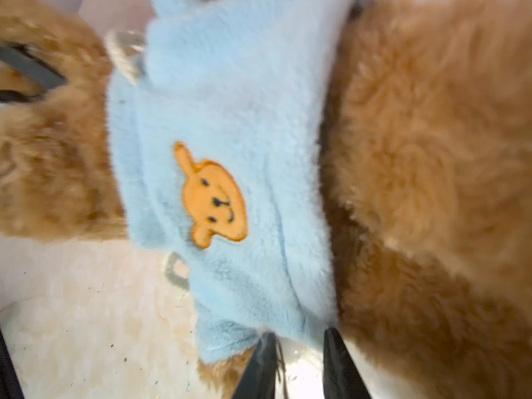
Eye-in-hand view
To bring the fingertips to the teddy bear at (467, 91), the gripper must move 3.8 centimeters to the right, 8.0 centimeters up and 0.1 centimeters back.
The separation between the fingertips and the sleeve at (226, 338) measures 4.4 centimeters.
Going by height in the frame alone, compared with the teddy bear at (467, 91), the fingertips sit lower.
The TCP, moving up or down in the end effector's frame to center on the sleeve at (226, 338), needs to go 2.4 centimeters down.
